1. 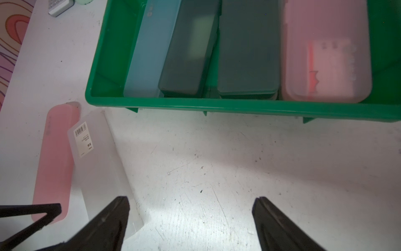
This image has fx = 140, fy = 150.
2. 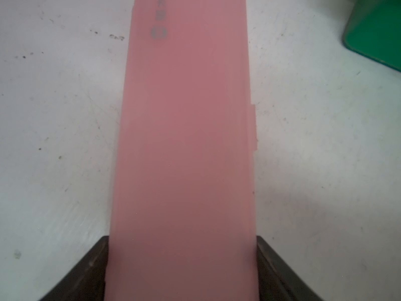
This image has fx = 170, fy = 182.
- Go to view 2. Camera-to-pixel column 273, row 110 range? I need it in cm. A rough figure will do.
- 13 cm
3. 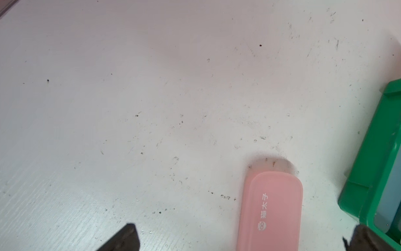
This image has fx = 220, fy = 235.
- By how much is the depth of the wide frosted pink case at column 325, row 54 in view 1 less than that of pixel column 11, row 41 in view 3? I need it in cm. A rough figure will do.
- 7 cm
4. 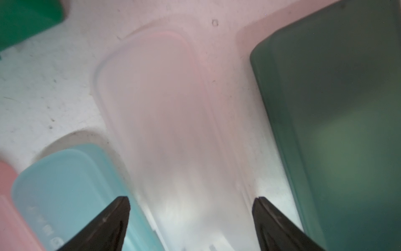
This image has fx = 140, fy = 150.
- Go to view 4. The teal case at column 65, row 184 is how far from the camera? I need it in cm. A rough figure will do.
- 11 cm
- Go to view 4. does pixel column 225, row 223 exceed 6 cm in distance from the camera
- yes
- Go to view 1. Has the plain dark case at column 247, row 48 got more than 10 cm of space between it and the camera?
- yes
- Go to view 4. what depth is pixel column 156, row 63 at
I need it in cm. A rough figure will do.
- 11 cm
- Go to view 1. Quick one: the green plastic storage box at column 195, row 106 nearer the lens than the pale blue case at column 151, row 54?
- yes
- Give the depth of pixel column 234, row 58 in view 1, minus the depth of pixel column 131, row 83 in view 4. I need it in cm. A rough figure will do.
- 7 cm
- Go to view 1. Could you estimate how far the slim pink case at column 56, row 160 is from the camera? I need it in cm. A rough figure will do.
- 28 cm
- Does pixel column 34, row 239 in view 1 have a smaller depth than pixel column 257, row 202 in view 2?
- no
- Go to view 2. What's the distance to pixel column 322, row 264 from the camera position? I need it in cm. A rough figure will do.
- 11 cm
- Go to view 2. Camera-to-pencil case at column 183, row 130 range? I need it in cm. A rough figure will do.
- 11 cm
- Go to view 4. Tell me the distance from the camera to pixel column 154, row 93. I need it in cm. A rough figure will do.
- 11 cm
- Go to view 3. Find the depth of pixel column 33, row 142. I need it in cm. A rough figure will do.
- 23 cm
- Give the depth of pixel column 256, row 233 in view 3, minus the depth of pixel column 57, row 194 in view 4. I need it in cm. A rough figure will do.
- 15 cm
